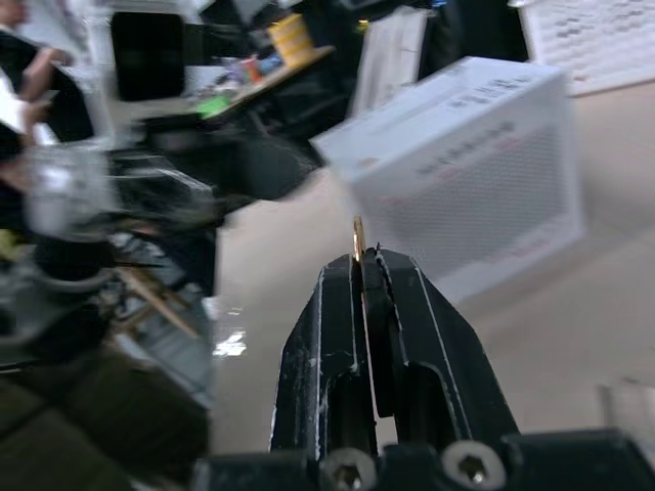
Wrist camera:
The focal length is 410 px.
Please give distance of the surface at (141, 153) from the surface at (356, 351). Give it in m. 0.161 m
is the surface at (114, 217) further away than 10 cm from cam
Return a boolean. true
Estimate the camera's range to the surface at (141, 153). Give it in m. 0.184 m
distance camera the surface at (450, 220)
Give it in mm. 289 mm
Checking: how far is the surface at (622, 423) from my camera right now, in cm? 23.2 cm
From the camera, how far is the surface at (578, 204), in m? 0.296 m
